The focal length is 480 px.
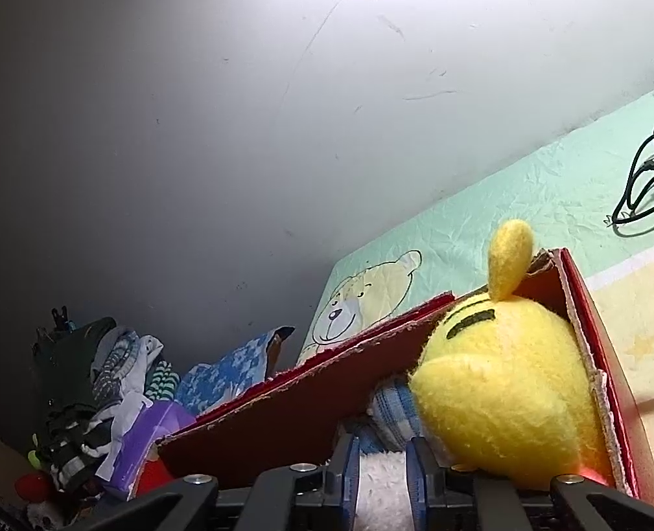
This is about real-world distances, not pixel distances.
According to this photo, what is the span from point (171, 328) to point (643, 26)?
896 mm

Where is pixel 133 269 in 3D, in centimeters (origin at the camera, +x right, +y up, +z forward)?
(-34.6, 0.0, 82.0)

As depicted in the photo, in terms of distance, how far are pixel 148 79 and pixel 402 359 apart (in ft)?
1.882

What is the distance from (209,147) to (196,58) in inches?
5.08

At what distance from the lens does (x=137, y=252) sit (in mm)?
793

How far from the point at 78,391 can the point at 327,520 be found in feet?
2.321

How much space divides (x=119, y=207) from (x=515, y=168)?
601 mm

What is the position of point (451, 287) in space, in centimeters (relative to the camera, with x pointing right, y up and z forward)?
(11.9, -2.0, 45.3)

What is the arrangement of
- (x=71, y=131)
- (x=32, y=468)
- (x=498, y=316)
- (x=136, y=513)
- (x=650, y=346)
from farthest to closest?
(x=32, y=468) → (x=71, y=131) → (x=650, y=346) → (x=498, y=316) → (x=136, y=513)

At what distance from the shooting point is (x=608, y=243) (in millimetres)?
339

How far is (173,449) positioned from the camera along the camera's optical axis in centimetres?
30.0

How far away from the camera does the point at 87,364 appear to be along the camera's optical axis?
686 millimetres

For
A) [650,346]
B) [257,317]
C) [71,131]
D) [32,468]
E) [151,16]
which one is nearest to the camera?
[650,346]

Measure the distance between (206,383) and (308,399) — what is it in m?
0.555

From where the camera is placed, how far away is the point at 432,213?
0.611 meters

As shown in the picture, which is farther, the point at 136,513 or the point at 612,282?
the point at 612,282

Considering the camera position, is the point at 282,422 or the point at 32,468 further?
the point at 32,468

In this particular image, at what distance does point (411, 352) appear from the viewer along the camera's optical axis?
0.211 metres

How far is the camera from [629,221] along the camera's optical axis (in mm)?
338

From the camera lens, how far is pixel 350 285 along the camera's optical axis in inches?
23.80

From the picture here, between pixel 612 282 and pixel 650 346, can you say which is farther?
pixel 612 282

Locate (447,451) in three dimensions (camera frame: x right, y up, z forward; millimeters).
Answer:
(25, -39, 94)

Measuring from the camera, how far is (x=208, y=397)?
70.1 cm
